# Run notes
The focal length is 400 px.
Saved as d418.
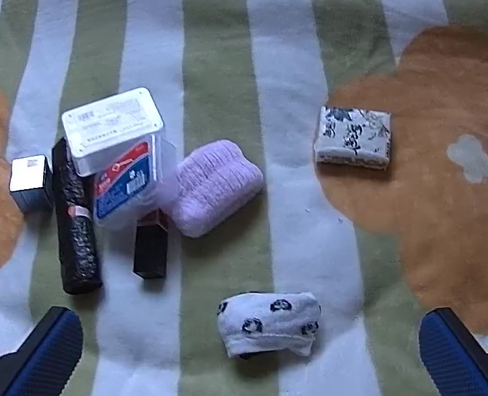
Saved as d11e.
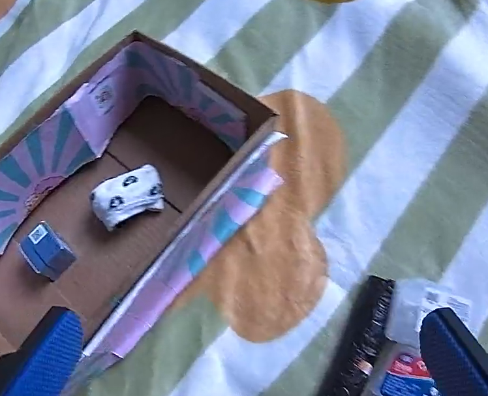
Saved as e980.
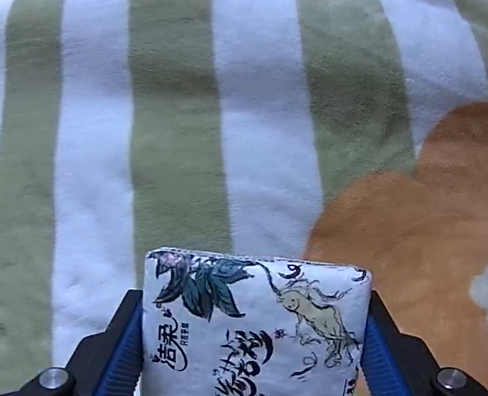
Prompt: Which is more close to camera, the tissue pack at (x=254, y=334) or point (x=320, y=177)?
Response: tissue pack at (x=254, y=334)

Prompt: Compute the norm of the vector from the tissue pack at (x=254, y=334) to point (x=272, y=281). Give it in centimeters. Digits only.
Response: 1.5

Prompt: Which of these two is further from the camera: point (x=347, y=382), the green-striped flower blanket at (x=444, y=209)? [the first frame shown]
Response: green-striped flower blanket at (x=444, y=209)

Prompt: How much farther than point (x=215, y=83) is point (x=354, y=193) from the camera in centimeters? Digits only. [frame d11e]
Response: 5.5

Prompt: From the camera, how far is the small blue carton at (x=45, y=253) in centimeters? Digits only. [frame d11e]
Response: 32.3

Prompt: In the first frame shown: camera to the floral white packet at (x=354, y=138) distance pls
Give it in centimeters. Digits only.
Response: 31.5

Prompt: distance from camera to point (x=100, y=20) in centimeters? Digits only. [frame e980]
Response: 33.2

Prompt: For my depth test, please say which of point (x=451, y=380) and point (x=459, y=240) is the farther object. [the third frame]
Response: point (x=459, y=240)

